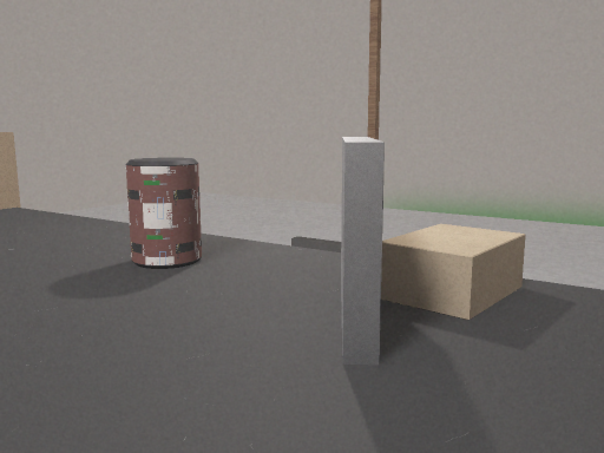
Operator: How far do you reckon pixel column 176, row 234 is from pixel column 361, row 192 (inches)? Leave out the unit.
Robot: 11.4
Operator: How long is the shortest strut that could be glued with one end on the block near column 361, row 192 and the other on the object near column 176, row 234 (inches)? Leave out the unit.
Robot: 6.5
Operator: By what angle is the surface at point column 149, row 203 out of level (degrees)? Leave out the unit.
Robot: 90
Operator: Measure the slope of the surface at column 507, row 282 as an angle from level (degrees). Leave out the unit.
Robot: 90
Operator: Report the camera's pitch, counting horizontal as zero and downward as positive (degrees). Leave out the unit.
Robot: 10
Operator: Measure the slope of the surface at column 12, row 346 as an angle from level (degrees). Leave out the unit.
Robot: 0
